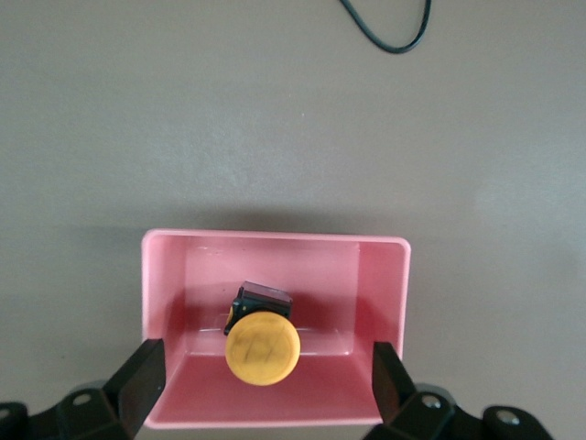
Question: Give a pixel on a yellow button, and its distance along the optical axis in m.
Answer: (x=263, y=348), 0.18 m

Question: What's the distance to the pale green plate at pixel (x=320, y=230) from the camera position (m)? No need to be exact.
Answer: I can't see the pale green plate here.

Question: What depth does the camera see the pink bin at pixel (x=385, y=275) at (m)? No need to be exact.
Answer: That's 0.22 m.

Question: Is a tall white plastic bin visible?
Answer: No.

